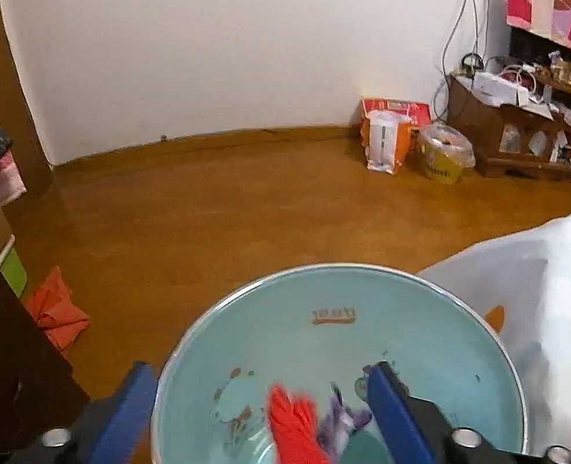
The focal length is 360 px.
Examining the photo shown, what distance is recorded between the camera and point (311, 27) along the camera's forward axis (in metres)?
1.578

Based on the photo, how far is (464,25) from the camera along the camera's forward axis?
152.0cm

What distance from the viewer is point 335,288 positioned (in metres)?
0.269

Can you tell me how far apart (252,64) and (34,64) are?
1239 mm

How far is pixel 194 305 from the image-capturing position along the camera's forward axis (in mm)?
1052

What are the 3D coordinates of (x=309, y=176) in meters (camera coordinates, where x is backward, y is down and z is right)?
(-1.622, -0.253, 0.109)

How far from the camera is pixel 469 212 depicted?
1.372 m

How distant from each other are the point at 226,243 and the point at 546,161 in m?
1.709

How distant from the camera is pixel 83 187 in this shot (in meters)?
1.733

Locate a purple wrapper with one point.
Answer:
(341, 419)

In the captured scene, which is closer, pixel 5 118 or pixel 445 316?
pixel 445 316

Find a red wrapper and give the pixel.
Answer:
(303,440)

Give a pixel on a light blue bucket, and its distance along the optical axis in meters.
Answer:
[433,336], 0.246 meters

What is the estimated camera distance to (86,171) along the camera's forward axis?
1886 millimetres

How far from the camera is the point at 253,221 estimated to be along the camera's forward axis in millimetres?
1382

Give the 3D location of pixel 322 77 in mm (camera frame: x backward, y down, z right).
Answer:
(-1749, -819, 202)

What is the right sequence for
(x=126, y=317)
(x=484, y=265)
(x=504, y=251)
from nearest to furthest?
(x=504, y=251) < (x=484, y=265) < (x=126, y=317)

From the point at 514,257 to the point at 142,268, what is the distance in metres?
1.155

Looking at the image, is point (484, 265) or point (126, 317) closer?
point (484, 265)

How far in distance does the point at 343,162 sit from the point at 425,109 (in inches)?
20.93
